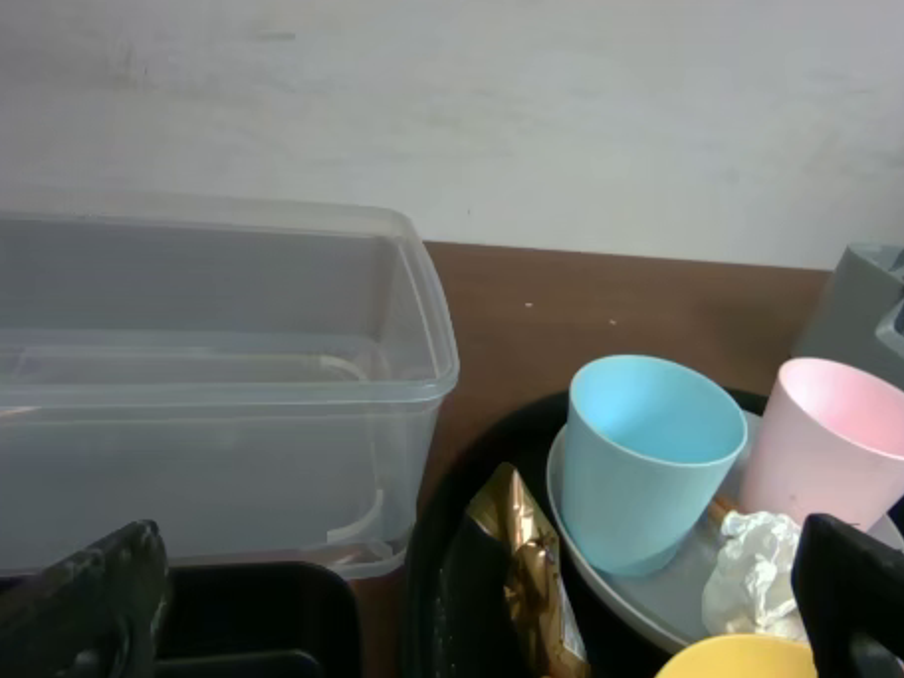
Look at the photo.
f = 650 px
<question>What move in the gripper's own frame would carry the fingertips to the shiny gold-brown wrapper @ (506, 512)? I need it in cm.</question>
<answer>Go 1.0 cm to the right, 14.2 cm down and 16.5 cm forward.</answer>
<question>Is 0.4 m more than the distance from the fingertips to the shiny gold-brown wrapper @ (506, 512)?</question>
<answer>Yes</answer>
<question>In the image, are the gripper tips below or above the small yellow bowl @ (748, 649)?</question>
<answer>The gripper tips appear above the small yellow bowl @ (748, 649) in the image.</answer>
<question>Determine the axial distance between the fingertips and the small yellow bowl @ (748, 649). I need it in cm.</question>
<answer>8.9 cm in the pointing direction.</answer>
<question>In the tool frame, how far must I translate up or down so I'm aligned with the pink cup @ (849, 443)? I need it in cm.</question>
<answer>The gripper's vertical error to the pink cup @ (849, 443), expressed in its own frame, is 9.9 cm down.</answer>
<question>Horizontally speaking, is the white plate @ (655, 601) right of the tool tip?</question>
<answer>Yes</answer>
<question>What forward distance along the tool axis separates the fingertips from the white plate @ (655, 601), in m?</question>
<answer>0.145 m along the approach axis.</answer>
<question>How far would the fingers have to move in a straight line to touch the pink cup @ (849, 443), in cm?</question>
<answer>25.0 cm away.</answer>
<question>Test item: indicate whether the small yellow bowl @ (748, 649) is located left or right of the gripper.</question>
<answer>Right, as far as I can tell.</answer>
